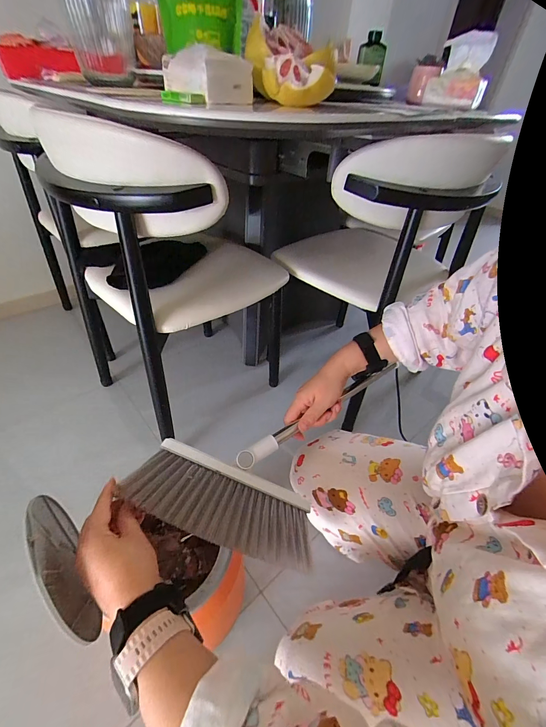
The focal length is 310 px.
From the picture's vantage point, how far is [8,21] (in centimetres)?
74.8

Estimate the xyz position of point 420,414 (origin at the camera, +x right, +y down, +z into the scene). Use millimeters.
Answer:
(502, 175, 1051)

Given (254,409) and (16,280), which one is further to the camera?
(16,280)

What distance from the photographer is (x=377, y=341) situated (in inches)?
19.20

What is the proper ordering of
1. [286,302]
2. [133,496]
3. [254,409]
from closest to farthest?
[133,496], [254,409], [286,302]

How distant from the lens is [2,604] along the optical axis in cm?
62.9

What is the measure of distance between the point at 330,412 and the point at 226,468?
189mm

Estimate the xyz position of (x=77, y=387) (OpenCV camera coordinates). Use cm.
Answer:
(-65.9, 8.2, 104.4)

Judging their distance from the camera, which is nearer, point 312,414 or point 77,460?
point 312,414

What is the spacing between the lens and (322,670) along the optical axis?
0.328 meters

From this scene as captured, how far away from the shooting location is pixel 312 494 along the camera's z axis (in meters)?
0.488

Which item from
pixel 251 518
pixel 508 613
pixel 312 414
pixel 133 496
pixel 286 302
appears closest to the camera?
pixel 508 613

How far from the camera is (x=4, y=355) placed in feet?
3.689

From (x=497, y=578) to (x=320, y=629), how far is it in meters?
0.239

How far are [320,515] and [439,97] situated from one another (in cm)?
99.5

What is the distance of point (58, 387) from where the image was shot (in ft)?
3.440

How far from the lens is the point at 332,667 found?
0.328 m

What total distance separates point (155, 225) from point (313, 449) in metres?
0.458

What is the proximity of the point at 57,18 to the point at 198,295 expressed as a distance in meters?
0.776

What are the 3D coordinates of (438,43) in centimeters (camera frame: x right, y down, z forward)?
(100.6, -194.3, 187.2)

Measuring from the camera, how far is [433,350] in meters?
0.474

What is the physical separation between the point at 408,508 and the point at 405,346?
240 millimetres

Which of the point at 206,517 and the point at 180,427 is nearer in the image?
the point at 206,517
